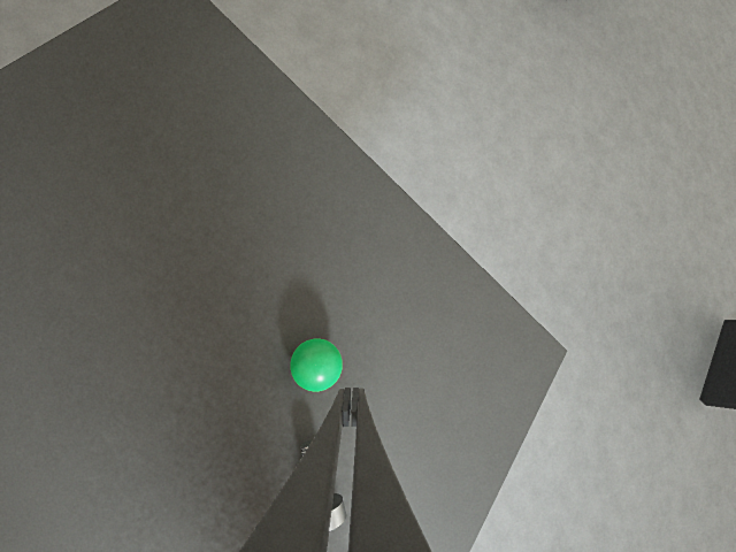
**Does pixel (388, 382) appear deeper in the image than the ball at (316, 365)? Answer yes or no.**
Yes.

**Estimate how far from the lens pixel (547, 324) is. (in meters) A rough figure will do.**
1.34m.

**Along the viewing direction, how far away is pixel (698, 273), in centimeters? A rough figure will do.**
171cm.

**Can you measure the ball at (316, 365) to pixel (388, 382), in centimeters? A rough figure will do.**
9cm.

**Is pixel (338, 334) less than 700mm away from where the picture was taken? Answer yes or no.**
Yes.

